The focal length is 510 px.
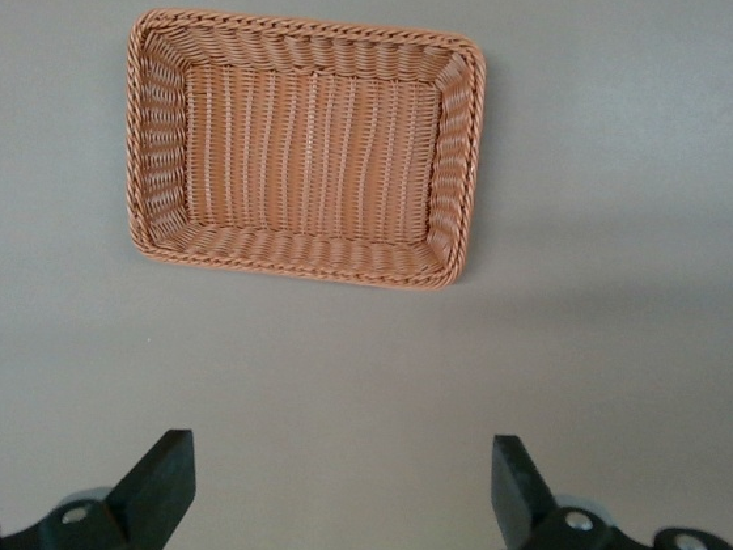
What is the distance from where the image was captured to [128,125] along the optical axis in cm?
49.7

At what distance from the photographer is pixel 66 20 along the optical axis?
1.777ft

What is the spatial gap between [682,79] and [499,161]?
7.98 inches

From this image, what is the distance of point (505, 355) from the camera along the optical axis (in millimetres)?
572

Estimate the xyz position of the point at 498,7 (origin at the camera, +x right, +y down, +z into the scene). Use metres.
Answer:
(0.135, -0.274, 0.510)

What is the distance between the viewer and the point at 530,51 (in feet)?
1.689

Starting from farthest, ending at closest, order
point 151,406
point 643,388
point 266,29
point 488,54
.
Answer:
point 151,406, point 643,388, point 488,54, point 266,29

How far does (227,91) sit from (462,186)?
0.272 meters

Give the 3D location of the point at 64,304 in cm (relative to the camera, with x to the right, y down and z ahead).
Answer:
(-35.3, 3.4, 59.7)

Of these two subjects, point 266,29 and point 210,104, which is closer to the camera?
point 266,29

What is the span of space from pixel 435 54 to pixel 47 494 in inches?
27.22

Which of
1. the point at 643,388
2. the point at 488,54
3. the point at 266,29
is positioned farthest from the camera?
the point at 643,388

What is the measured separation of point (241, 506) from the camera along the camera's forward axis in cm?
62.7

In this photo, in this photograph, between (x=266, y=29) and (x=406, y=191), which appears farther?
(x=406, y=191)

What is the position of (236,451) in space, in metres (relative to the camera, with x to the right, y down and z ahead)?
(-0.157, 0.212, 0.615)

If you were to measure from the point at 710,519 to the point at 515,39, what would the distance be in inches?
23.28

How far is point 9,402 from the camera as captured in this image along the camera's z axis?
2.044ft

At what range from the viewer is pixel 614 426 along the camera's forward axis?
577 millimetres

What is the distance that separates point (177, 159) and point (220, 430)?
319 mm

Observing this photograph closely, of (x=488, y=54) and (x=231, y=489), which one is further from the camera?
(x=231, y=489)

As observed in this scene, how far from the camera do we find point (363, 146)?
0.539 m

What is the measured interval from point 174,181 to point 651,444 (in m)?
0.616

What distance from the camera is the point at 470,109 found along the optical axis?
46.8cm
